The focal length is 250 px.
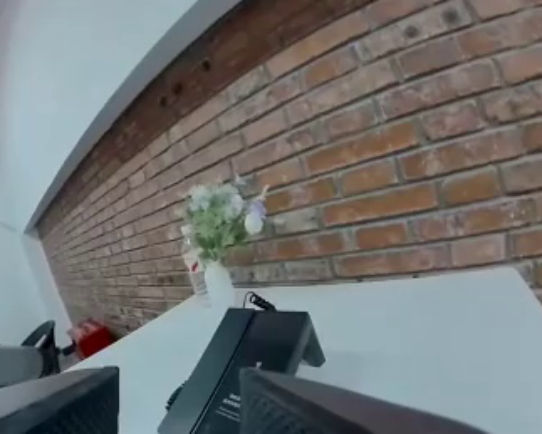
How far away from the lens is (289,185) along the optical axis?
622 mm

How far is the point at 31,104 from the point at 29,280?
1922 millimetres

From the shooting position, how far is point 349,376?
307 millimetres

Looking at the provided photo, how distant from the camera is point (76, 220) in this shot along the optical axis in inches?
49.73

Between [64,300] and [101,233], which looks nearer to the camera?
[101,233]

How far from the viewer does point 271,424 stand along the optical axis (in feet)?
0.239

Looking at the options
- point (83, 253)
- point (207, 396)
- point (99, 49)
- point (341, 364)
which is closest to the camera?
point (207, 396)

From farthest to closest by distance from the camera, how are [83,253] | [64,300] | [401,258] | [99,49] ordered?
1. [64,300]
2. [83,253]
3. [99,49]
4. [401,258]

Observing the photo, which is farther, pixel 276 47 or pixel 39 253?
pixel 39 253

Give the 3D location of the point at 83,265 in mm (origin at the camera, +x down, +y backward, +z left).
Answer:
(319, -1368, 1247)

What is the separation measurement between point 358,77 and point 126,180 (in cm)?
86.4

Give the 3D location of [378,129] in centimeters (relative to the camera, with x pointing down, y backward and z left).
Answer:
(-16.9, -51.5, -21.5)

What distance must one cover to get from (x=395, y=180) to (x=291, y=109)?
26.1 centimetres

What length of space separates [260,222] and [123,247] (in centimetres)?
84.5

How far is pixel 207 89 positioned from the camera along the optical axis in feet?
2.173

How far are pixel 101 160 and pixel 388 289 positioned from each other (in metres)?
1.163

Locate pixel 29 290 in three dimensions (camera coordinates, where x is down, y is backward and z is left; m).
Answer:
(0.738, -1.724, 2.412)

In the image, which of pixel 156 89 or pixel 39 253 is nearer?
pixel 156 89

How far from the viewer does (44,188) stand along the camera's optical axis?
3.582 feet

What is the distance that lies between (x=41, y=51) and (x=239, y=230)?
135.0 cm

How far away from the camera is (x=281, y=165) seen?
2.038 ft

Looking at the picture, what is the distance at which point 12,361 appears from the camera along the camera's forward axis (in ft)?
0.271

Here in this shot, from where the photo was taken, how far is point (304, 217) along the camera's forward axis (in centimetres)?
62.0
